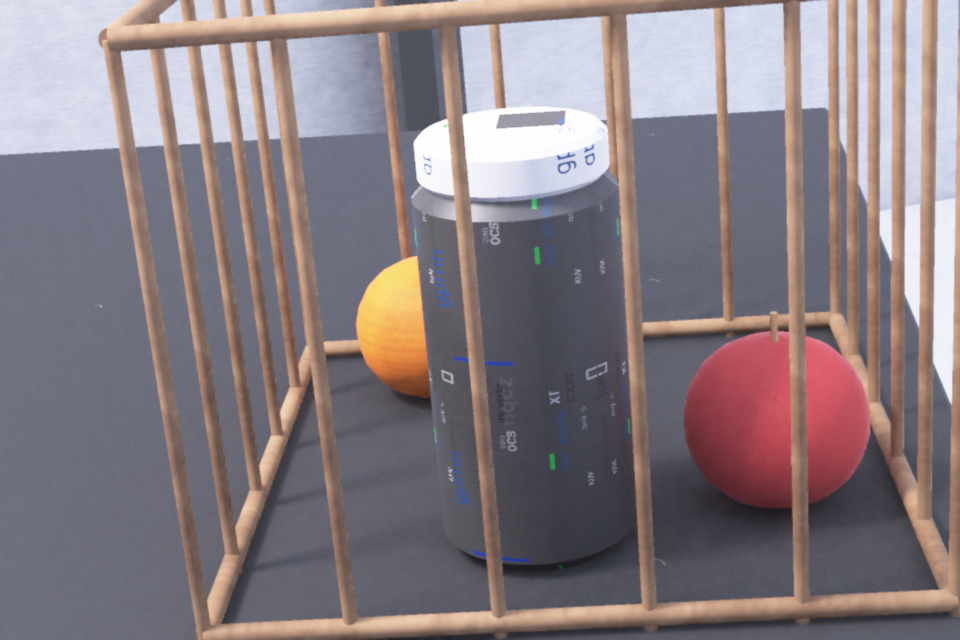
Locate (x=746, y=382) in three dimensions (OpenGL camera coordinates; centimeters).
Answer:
(8.8, -2.1, -56.0)

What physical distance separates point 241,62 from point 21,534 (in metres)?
2.858

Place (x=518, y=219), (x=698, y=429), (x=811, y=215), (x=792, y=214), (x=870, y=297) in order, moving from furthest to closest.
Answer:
(x=811, y=215), (x=870, y=297), (x=698, y=429), (x=518, y=219), (x=792, y=214)

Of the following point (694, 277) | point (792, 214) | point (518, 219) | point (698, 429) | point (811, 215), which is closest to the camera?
point (792, 214)

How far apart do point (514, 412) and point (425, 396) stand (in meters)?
0.164

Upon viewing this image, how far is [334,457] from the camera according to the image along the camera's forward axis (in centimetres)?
50.2

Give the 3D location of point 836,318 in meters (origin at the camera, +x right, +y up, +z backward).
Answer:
(0.154, 0.001, -0.728)

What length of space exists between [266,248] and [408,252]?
0.660 ft

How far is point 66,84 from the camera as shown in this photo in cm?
331.1

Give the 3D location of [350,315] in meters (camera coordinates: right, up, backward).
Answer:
(-0.062, 0.002, -0.805)

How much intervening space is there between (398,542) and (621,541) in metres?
0.077

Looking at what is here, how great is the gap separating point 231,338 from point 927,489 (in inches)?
9.53

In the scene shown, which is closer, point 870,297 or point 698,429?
point 698,429

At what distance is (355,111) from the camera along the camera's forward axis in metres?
3.490

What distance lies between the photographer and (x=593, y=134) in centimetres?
52.0

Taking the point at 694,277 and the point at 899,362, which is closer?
the point at 899,362

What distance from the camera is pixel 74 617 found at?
55.4cm

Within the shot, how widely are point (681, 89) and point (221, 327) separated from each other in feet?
9.748

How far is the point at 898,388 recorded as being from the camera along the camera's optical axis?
58.9 centimetres

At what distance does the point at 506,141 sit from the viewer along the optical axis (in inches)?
20.45

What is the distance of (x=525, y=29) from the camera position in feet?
11.600

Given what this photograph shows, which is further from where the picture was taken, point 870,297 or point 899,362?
point 870,297

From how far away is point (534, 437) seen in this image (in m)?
0.534
